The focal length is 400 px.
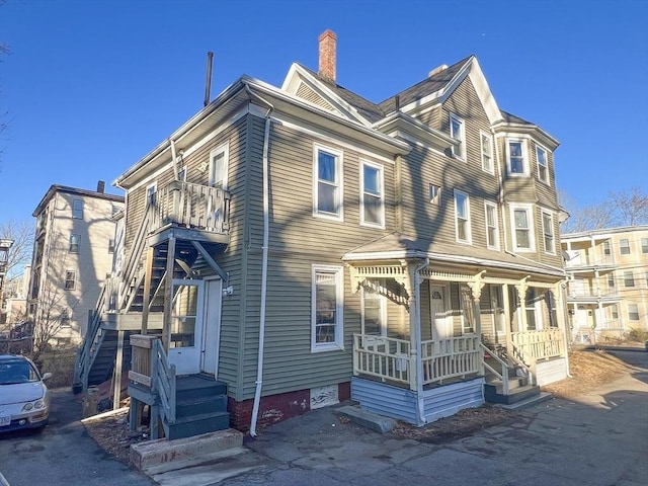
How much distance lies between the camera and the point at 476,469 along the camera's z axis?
6.21 metres

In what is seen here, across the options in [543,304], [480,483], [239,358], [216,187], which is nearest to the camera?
[480,483]

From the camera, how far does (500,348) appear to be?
13875mm

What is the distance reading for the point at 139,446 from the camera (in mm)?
6562

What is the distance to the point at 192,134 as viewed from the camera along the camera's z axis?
10.6 m

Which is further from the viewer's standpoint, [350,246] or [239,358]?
[350,246]

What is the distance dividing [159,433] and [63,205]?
87.2 feet

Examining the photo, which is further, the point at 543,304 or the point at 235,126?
the point at 543,304

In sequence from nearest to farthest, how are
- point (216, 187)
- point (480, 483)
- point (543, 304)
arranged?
1. point (480, 483)
2. point (216, 187)
3. point (543, 304)

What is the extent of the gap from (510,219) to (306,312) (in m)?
10.9

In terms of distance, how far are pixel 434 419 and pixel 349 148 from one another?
704cm

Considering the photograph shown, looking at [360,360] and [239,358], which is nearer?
[239,358]

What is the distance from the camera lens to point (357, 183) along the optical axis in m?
11.0

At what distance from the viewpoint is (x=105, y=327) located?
34.8 ft

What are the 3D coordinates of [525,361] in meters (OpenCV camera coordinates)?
(6.08, 3.58, 12.06)

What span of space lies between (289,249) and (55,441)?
604 cm

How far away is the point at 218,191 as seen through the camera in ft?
29.4

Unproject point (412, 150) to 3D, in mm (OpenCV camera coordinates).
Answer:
(2781, -2908, 12570)

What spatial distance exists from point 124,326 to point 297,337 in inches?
179

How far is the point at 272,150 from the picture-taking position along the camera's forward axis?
9.26 meters

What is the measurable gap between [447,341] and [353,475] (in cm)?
470

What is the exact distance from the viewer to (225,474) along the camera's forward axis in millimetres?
6059

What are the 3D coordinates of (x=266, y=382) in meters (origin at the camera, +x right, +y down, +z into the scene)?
(-1.19, 2.89, 8.32)
